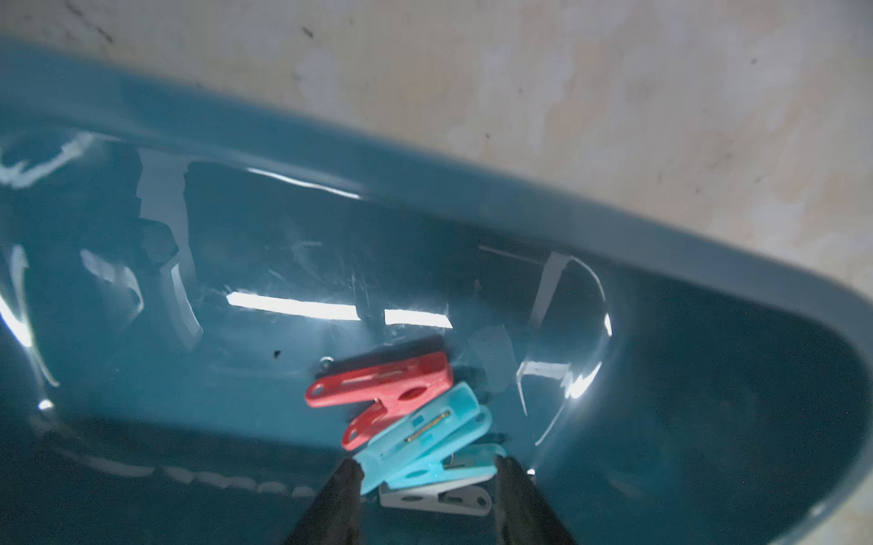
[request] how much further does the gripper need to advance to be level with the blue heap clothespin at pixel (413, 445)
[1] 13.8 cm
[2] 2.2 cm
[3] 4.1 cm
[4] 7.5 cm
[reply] [2]
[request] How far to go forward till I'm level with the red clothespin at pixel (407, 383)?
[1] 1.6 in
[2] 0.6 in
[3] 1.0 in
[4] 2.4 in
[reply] [3]
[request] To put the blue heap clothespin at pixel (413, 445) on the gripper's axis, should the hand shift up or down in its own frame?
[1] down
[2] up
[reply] [1]
